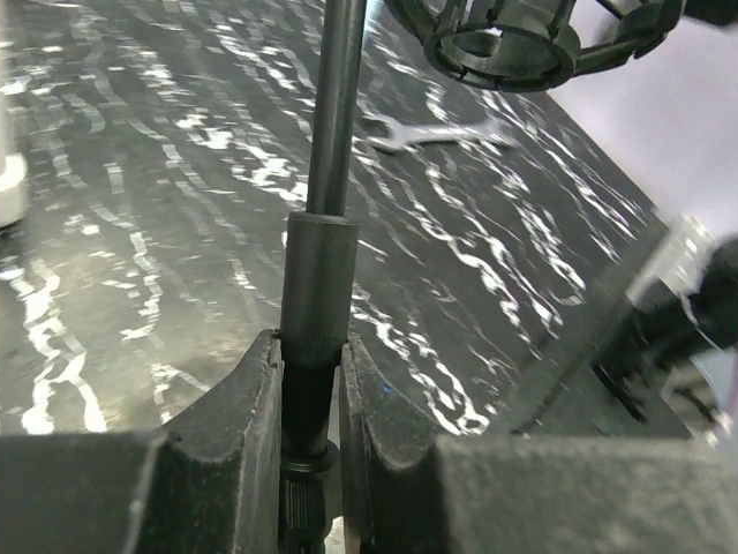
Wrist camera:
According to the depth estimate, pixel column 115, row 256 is 31.8 centimeters from the camera.
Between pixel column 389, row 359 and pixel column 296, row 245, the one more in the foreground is pixel column 296, row 245.
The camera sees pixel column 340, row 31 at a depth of 12.0 centimeters.
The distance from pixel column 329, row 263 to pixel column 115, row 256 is 25.4 centimeters.
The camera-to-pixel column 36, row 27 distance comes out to 37.4 centimeters.
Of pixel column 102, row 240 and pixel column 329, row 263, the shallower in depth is pixel column 329, row 263.
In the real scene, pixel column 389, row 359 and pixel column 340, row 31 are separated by 29.5 centimeters, point to point.
